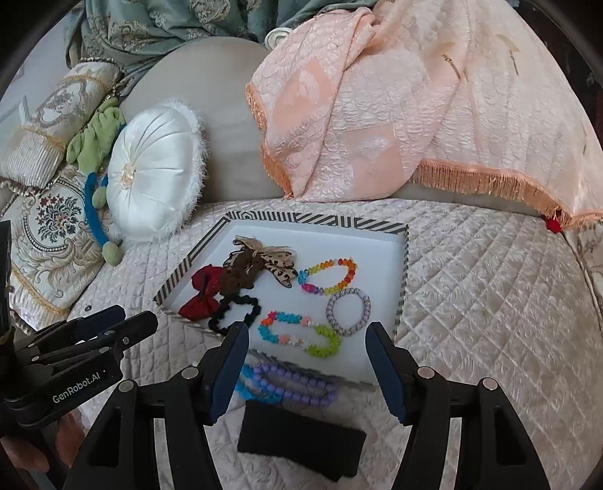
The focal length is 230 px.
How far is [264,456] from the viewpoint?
166 mm

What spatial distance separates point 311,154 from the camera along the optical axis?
1.360 ft

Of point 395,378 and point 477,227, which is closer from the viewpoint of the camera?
point 395,378

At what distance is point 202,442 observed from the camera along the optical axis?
0.045 meters

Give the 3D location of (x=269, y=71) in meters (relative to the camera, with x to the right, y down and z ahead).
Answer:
(-0.073, -0.420, 0.360)

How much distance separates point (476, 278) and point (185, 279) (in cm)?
44.8

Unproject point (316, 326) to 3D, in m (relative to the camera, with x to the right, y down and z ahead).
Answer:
(0.015, 0.067, 0.259)

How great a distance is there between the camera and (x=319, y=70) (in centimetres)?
31.7

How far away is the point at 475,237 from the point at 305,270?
0.940 feet

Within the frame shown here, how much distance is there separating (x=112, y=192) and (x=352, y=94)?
65.7 cm

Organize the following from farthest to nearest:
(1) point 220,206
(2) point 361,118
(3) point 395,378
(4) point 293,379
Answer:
1. (1) point 220,206
2. (2) point 361,118
3. (4) point 293,379
4. (3) point 395,378

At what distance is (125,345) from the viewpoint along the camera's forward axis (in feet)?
0.379

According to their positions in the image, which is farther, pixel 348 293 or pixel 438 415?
pixel 348 293

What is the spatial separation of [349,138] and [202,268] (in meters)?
0.347

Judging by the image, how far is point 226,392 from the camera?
0.076 meters

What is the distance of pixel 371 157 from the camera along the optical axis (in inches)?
14.75

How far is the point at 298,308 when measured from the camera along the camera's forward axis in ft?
0.938

